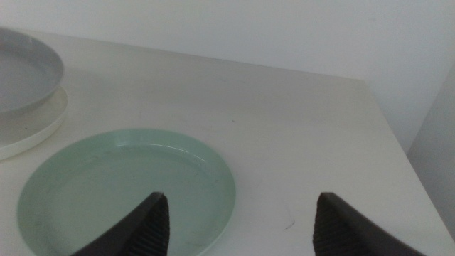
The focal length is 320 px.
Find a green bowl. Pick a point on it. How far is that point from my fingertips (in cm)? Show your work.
Where the fingertips would meet: at (245, 213), depth ≈ 11.9 cm
Green bowl: at (121, 192), depth ≈ 31.5 cm
Forward = object depth - fingertip depth = 31.5 - 11.9 = 19.6 cm
Right of the fingertips ≈ -11.0 cm
Down from the fingertips ≈ 3.2 cm
Straight-line distance = √(forward² + right² + down²) = √(19.6² + (-11.0)² + 3.2²) = 22.7 cm
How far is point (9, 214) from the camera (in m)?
0.284
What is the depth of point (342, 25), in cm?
57.9
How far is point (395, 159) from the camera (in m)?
0.419
